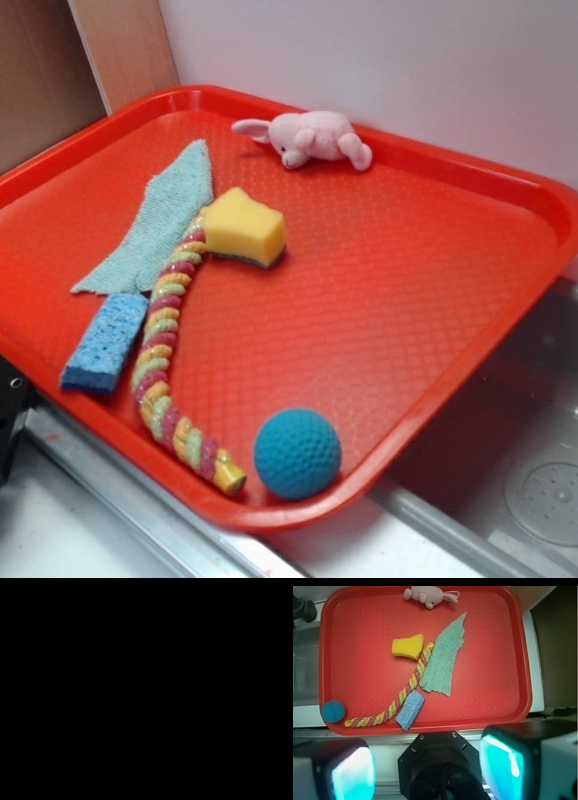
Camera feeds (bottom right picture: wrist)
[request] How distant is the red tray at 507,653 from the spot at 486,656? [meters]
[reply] Just about 0.043 m.
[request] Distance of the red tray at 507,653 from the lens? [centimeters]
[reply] The depth is 29.3 cm.
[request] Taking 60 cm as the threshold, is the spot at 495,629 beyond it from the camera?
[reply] No.
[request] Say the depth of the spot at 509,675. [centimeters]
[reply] 29.0 cm from the camera.
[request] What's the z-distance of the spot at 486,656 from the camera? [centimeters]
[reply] Its depth is about 29.4 cm.
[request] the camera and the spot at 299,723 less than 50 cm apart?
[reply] Yes.
